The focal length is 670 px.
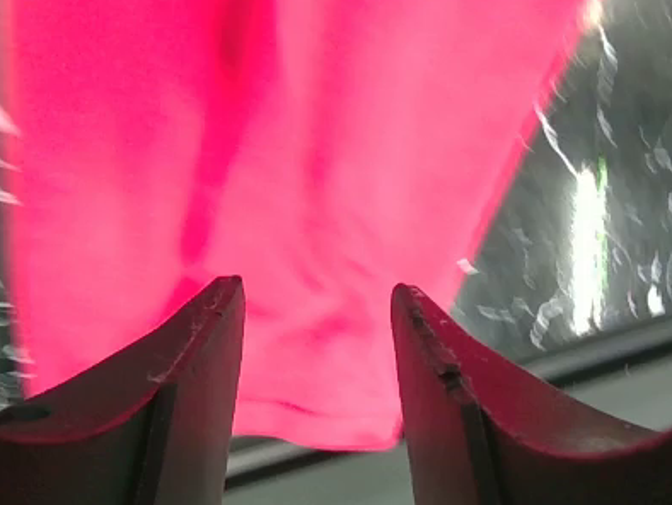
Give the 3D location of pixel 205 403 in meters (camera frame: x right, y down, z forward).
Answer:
(-0.019, 0.022, 0.098)

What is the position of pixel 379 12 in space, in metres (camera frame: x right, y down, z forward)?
(0.013, -0.075, 0.203)

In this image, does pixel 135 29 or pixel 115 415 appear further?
pixel 135 29

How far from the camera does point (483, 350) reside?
104 mm

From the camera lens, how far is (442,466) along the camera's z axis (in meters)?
0.09

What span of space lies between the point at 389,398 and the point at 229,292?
183 millimetres

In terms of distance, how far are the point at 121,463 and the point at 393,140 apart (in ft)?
0.62

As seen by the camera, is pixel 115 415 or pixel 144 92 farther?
pixel 144 92

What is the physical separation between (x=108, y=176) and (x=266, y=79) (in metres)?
0.06

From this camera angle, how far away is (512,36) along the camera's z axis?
0.719 feet

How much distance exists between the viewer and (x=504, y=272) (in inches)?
11.48

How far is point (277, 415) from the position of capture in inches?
11.53

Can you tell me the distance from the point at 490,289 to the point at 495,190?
0.05 metres

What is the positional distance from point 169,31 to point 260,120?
4.1 cm

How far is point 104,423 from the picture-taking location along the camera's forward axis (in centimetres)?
7.0

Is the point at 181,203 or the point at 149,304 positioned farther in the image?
the point at 149,304

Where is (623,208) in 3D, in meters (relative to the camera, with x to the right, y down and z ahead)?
(0.122, -0.019, 0.282)

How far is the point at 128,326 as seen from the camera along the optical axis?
0.27 m

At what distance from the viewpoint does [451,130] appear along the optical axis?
23.9cm

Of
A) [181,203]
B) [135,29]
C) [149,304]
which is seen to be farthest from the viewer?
[149,304]

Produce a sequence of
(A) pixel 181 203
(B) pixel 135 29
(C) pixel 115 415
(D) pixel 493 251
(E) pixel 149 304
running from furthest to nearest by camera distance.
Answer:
(D) pixel 493 251 > (E) pixel 149 304 > (A) pixel 181 203 > (B) pixel 135 29 > (C) pixel 115 415

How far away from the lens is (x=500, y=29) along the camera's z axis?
217 mm
